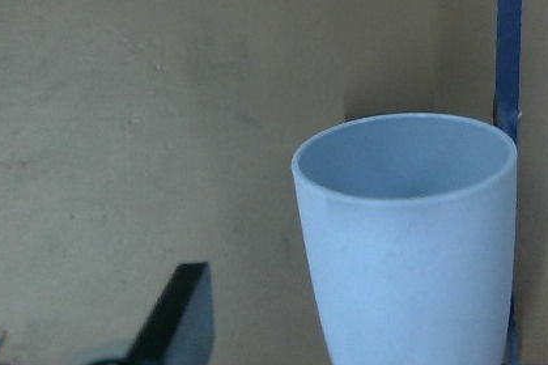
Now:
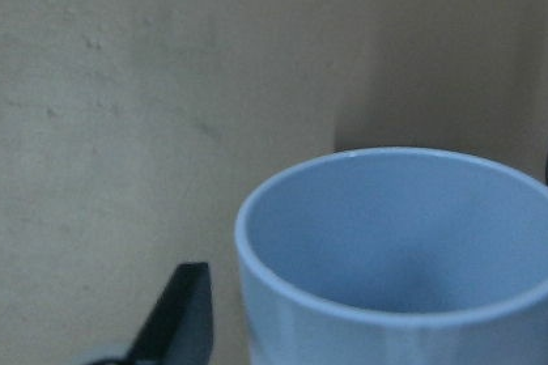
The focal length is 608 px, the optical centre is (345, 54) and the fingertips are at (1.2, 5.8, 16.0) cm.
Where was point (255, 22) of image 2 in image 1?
[275, 39]
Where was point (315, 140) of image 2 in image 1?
[329, 117]
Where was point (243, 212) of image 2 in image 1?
[295, 159]
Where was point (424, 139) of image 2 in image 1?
[406, 105]
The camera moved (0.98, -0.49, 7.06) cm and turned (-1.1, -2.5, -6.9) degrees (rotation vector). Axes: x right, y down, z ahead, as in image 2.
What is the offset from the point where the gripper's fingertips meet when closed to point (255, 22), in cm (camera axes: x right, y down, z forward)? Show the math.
In image 1: (275, 39)
Lens distortion: small
Corrected for the turn = (275, 39) rotated by (1.1, 2.5, 6.9) degrees = (305, 21)
Disparity in x = 305 − 255 = 50 px
Pixels from centre = 305 − 345 = -40 px
Depth = (focal length × move right − pixels from centre × move ahead) / disparity = (608 × 0.98 − (-40) × 7.06) / 50 = (595.84 − (-282.4)) / 50 = 878.24 / 50 = 17.6 cm
Right of the camera = (x − centre x) × depth / focal length = (255 − 345) × 17.6 / 608 = -2.6 cm
Down from the camera = (y − centre y) × depth / focal length = (22 − 54) × 17.6 / 608 = -0.9 cm
From the fingertips = (right, down, depth) − fingertips = (-2.6, -0.9, 17.6) − (1.2, 5.8, 16.0) = (-3.8, -6.7, 1.6) cm
Is that point where the fingertips would close? no
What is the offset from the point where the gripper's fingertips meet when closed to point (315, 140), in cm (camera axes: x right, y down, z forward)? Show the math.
In image 1: (329, 117)
Lens distortion: small
Corrected for the turn = (329, 117) rotated by (1.1, 2.5, 6.9) degrees = (349, 104)
Disparity in y = 104 − 140 = -36 px
Pixels from centre = 104 − 54 = 50 px
Depth = (focal length × move down − pixels from centre × move ahead) / disparity = (608 × (-0.49) − 50 × 7.06) / (-36) = (-297.92 − 353) / (-36) = -650.92 / (-36) = 18.1 cm
Right of the camera = (x − centre x) × depth / focal length = (315 − 345) × 18.1 / 608 = -0.9 cm
Down from the camera = (y − centre y) × depth / focal length = (140 − 54) × 18.1 / 608 = 2.6 cm
From the fingertips = (right, down, depth) − fingertips = (-0.9, 2.6, 18.1) − (1.2, 5.8, 16.0) = (-2.1, -3.2, 2.1) cm
Is that point where the fingertips would close? no
